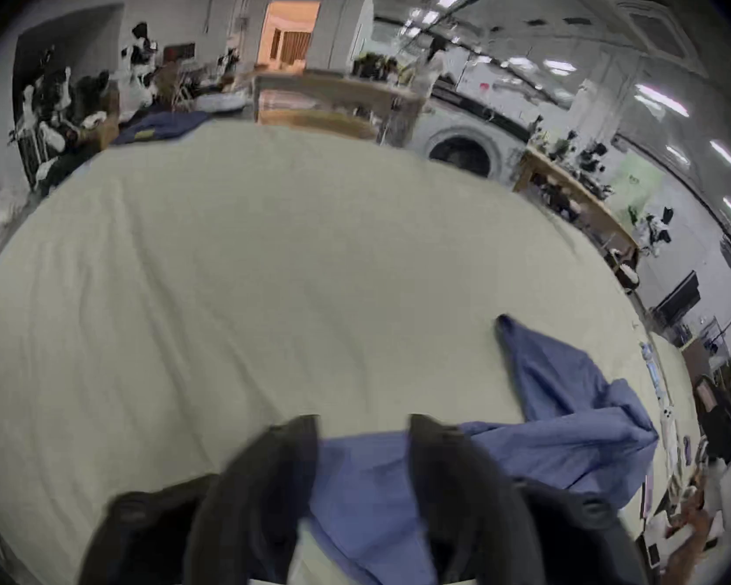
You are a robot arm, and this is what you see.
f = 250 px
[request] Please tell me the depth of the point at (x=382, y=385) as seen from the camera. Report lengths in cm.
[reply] ~21.1 cm
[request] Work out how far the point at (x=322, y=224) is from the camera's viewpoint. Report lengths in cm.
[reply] ~33.6 cm
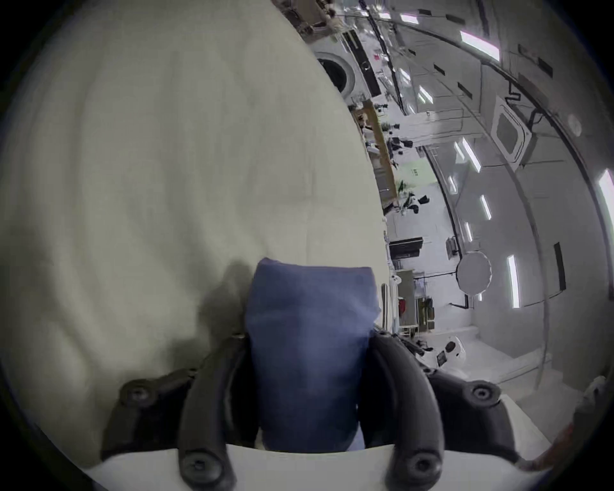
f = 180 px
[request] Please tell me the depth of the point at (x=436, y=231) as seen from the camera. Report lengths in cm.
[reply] ~477.8 cm
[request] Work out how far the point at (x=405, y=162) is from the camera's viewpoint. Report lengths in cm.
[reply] ~470.4 cm
